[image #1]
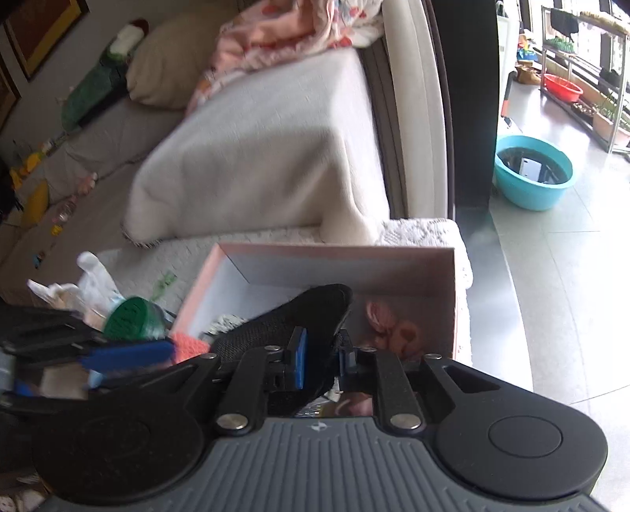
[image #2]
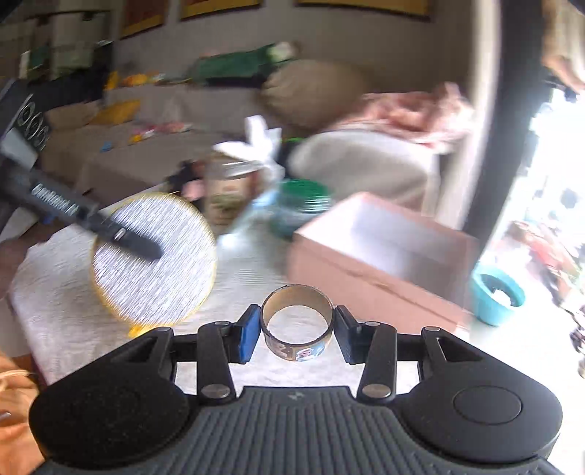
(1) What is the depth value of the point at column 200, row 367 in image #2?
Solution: ~2.6in.
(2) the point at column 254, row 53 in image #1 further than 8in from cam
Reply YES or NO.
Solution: YES.
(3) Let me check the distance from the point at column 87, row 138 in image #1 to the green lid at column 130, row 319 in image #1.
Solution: ~49.6in.
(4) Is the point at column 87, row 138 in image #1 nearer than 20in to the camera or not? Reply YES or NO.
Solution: NO.
